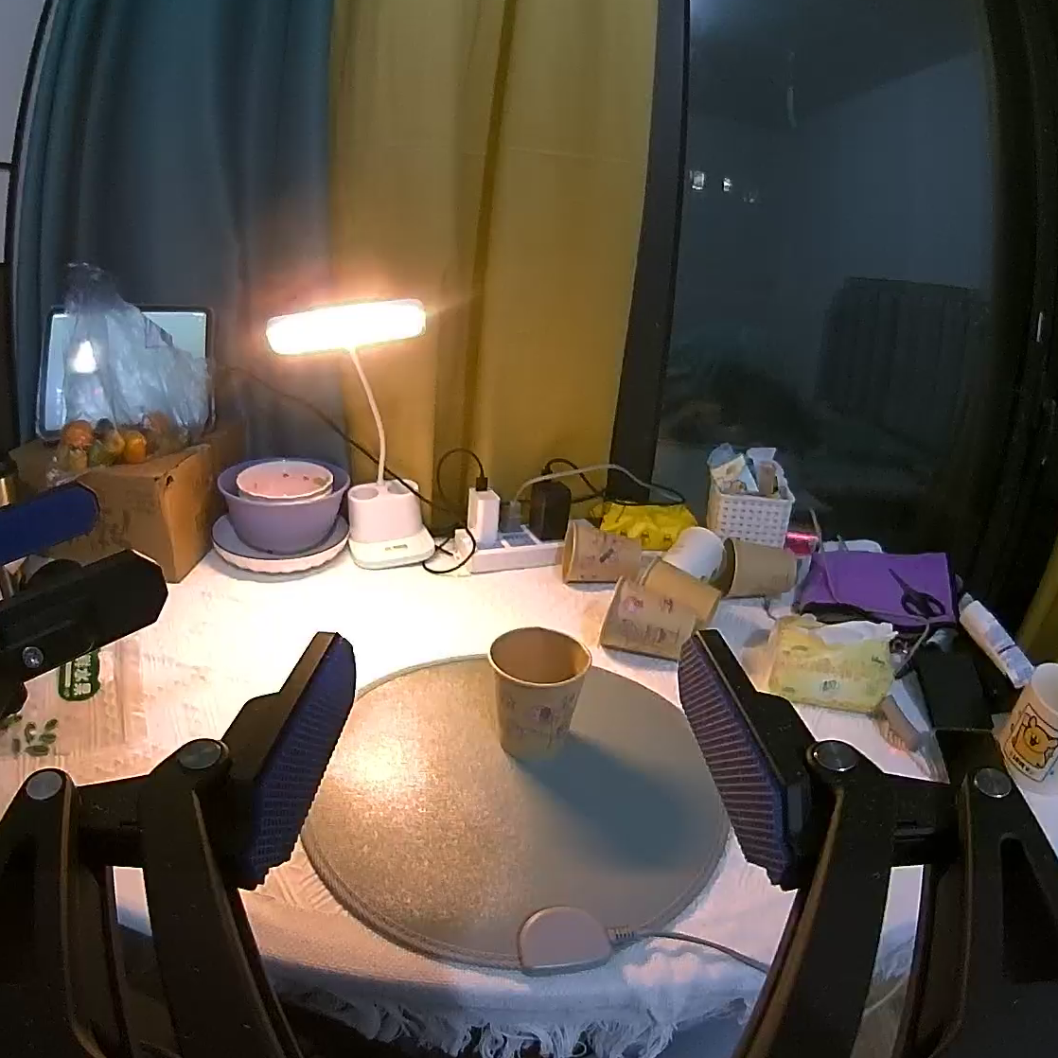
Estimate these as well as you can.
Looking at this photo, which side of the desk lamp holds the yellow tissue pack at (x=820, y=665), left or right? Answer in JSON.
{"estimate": "right"}
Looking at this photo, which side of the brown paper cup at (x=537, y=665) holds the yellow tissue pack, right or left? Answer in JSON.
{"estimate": "right"}
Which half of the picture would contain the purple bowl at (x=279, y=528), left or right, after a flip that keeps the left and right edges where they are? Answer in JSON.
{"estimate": "left"}
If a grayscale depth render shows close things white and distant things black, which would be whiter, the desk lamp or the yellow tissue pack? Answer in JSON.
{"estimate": "the yellow tissue pack"}
